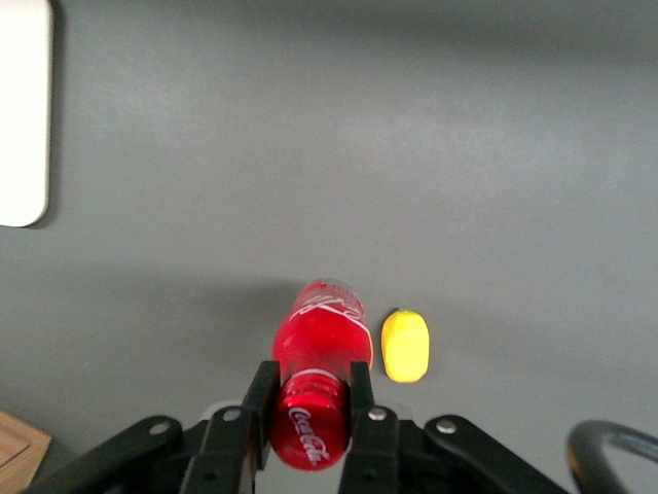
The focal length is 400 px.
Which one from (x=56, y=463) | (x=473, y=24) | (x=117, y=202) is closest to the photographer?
(x=473, y=24)

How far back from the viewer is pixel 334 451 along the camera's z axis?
0.406 feet

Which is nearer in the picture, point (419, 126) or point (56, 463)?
point (419, 126)

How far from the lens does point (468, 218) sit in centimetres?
43.4

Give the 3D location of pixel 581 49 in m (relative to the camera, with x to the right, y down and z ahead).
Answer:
(0.256, -0.205, 0.406)

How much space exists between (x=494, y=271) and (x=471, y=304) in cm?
4.5

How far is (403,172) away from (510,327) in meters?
0.21

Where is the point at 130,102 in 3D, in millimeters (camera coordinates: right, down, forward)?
(-224, -160, 433)

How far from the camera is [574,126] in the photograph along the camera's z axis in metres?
0.42

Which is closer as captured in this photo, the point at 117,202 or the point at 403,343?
the point at 403,343

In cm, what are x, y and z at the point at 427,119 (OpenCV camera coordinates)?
(9.9, -13.6, 42.2)

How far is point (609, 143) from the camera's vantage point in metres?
0.42

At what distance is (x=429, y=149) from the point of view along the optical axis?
426 mm

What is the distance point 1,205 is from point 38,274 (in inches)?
3.44

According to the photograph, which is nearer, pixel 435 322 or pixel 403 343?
pixel 403 343

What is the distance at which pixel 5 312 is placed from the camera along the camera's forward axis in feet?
1.55

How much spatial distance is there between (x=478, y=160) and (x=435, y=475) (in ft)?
1.26

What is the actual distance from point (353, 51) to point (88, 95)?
29.4 centimetres

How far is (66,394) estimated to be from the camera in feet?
1.58

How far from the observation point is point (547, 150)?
42.1cm

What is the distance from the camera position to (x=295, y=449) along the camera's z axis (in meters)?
0.12

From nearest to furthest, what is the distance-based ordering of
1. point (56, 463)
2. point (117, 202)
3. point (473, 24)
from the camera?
point (473, 24), point (117, 202), point (56, 463)

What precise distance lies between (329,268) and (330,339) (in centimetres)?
27.3
